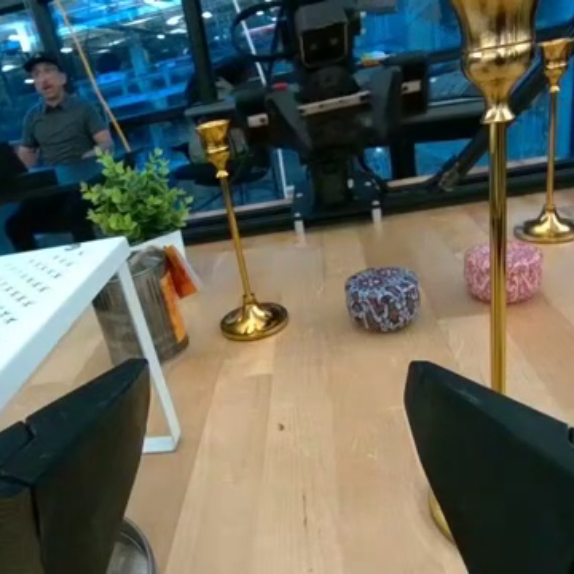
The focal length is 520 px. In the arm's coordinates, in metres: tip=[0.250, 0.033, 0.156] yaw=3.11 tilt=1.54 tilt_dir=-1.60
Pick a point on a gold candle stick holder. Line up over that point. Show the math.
Gold candle stick holder: pixel (507, 58)
Spot straight below the gripper: below the picture
Error right in the picture ≈ 0.104 m
Error up in the picture ≈ 0.114 m
Picture right, in the arm's axes = (cos(yaw), sin(yaw)) = (cos(3.11), sin(3.11)) = (-1.000, 0.032)
Picture up, in the arm's axes = (-sin(yaw), cos(yaw)) = (-0.032, -1.000)
Move = error right · picture right + error up · picture up = 0.104 · (-1.000, 0.032) + 0.114 · (-0.032, -1.000) = (-0.108, -0.111) m
Goal = tip + move = (0.250, 0.033) + (-0.108, -0.111) = (0.142, -0.078) m
Length of the move = √((-0.108)² + (-0.111)²) = 0.155 m
Lined up to begin with (within 0.02 m)? 0.155 ≥ 0.02, so no
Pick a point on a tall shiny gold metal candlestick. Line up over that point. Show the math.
Tall shiny gold metal candlestick: pixel (257, 319)
Spot straight below the gripper: below the picture
Error right in the picture ≈ -0.010 m
Error up in the picture ≈ 0.360 m
Picture right, in the arm's axes = (cos(yaw), sin(yaw)) = (cos(3.11), sin(3.11)) = (-1.000, 0.032)
Picture up, in the arm's axes = (-sin(yaw), cos(yaw)) = (-0.032, -1.000)
Move = error right · picture right + error up · picture up = -0.010 · (-1.000, 0.032) + 0.360 · (-0.032, -1.000) = (-0.002, -0.360) m
Goal = tip + move = (0.250, 0.033) + (-0.002, -0.360) = (0.248, -0.327) m
Length of the move = √((-0.002)² + (-0.360)²) = 0.360 m
Lined up to begin with (within 0.02 m)? 0.360 ≥ 0.02, so no
